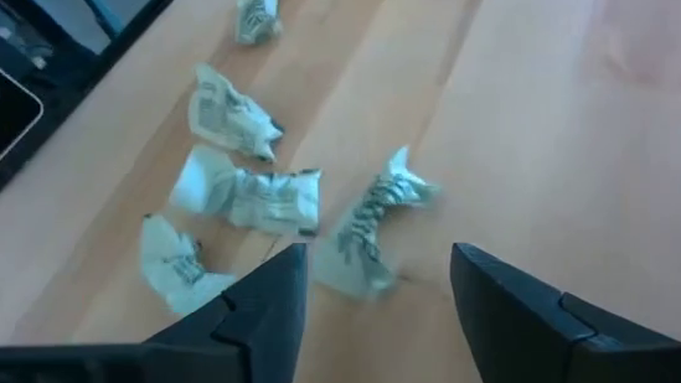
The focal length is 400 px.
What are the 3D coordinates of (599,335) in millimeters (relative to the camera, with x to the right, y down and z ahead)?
(41, 23, 62)

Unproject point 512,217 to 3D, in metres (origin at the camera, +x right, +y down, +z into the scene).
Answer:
(0.052, 0.008, 0.121)

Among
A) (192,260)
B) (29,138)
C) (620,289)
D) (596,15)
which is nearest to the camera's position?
(620,289)

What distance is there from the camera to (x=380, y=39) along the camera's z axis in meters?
0.18

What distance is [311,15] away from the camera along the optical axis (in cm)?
20.4

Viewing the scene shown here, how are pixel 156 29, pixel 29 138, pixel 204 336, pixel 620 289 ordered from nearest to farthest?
pixel 204 336 < pixel 620 289 < pixel 29 138 < pixel 156 29

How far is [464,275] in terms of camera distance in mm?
99

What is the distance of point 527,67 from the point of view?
5.91 inches

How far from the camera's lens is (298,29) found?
202 mm

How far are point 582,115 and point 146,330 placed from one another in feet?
0.53

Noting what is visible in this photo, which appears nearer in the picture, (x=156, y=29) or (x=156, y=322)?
(x=156, y=322)

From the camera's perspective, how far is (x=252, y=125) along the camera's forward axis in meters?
0.16

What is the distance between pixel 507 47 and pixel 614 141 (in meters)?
0.06

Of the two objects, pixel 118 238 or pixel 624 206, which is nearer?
pixel 624 206

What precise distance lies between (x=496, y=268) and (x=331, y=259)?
52 mm

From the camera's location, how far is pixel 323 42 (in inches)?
7.49

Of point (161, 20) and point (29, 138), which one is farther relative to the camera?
point (161, 20)

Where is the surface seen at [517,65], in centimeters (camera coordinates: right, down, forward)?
(6.7, -4.8, 15.2)

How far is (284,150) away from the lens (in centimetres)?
16.0

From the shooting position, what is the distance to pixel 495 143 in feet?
0.45

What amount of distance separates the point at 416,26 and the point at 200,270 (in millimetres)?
136

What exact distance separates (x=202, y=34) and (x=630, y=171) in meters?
0.21

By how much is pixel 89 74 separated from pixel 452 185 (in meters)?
0.21
